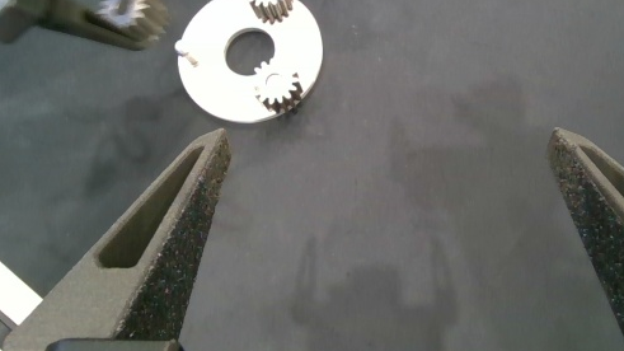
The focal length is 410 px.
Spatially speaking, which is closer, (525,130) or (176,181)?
(176,181)

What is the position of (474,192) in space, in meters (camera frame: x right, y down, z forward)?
(0.139, 0.015, 0.342)

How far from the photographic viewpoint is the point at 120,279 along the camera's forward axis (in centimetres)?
7.8

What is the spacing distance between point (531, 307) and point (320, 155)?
0.704 feet

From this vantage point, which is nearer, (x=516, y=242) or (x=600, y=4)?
(x=516, y=242)

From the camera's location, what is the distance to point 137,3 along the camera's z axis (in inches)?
11.09

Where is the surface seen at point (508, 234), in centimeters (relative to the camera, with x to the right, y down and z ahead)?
(16.4, 4.9, 33.1)

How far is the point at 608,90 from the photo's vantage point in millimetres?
339

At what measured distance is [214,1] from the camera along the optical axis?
16.02 inches

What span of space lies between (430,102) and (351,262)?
0.16 meters

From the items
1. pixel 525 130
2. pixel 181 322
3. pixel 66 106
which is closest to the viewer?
pixel 181 322

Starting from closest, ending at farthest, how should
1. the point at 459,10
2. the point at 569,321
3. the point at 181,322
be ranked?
the point at 181,322 < the point at 569,321 < the point at 459,10

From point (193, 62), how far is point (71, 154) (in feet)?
0.47

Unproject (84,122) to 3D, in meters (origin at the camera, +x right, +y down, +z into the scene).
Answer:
(-0.216, -0.051, 0.413)

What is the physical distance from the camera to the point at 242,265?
1.190 feet

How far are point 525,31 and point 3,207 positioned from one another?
51.1cm

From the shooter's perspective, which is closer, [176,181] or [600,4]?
[176,181]

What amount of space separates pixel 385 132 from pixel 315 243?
0.12m

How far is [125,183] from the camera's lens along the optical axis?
394 millimetres

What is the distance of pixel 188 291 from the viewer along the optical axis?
0.10m

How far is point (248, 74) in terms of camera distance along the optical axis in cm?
39.5

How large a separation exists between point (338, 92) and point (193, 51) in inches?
5.54

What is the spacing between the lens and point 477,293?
0.33 m
